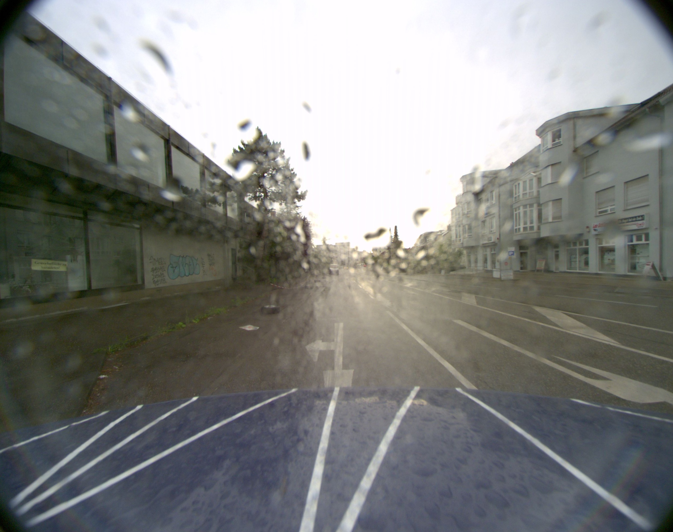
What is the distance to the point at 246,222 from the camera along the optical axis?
69.2 feet

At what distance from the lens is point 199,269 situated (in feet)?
46.1

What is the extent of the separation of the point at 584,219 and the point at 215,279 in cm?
2687

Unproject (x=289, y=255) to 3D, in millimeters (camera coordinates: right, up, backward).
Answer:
(-4762, 1243, -23047)

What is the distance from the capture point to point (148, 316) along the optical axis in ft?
24.4

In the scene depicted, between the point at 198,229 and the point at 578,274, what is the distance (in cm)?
2657

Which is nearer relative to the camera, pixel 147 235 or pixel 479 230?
pixel 147 235

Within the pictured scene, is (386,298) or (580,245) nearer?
(386,298)

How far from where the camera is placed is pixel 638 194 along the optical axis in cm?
1383

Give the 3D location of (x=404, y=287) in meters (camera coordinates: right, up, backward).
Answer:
(4.62, -1.33, -16.48)

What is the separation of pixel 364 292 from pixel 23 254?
13.6m

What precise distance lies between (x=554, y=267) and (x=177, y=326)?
91.3 feet

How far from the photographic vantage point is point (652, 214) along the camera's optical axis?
13.1 m

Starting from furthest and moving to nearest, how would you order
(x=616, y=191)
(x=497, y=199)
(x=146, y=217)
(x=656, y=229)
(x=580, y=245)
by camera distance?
(x=497, y=199), (x=580, y=245), (x=616, y=191), (x=656, y=229), (x=146, y=217)

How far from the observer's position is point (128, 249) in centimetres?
1124

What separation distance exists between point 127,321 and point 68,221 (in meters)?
3.78

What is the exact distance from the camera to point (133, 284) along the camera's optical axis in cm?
1052

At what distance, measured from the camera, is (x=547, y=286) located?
1363 cm

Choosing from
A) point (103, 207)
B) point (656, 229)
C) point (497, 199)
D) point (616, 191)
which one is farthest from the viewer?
point (497, 199)

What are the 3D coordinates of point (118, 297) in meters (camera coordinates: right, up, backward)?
(-8.21, -1.06, -8.84)

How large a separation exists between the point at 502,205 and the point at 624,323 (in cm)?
2114

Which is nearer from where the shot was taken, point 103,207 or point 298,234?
point 103,207

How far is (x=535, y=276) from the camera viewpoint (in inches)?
762
